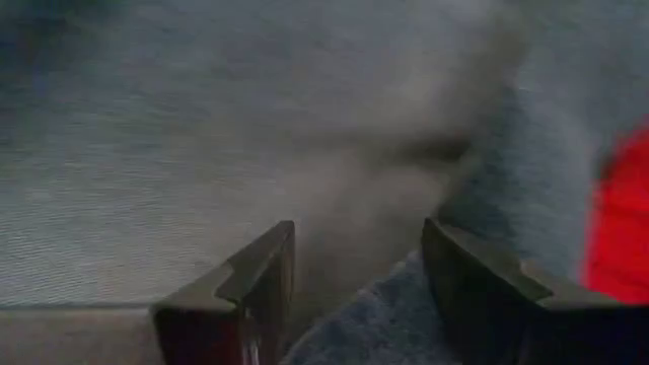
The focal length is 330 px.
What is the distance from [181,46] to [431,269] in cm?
10.9

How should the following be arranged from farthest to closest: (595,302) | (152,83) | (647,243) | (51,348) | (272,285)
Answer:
(647,243) > (152,83) > (272,285) > (595,302) > (51,348)

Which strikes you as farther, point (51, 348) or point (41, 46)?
point (41, 46)

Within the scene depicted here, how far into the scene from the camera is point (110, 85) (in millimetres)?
106

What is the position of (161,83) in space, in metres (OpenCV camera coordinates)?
(-0.055, -0.034, 0.111)

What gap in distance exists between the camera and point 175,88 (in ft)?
0.37

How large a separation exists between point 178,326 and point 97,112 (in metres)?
0.10

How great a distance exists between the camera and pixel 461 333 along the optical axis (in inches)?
3.20

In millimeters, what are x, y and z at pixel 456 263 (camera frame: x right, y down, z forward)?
(33, 20, 82)

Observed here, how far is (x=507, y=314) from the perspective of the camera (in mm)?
63

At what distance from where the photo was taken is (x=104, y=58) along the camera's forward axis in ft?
0.34

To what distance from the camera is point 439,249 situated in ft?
0.30

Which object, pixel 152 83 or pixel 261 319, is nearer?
pixel 261 319

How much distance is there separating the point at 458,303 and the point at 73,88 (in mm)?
130

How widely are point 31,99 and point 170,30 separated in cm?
4.7

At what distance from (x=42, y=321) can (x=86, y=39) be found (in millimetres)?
100

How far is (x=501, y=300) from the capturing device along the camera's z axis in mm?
65

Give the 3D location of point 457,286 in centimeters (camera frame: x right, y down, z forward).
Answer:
(3.4, 2.6, 8.2)

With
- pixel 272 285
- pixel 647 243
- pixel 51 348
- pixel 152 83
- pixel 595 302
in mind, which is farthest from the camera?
pixel 647 243

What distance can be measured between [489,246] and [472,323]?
1.9cm

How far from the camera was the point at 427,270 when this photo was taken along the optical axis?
0.10m

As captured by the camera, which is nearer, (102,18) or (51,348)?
(51,348)

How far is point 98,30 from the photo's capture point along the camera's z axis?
4.01 inches
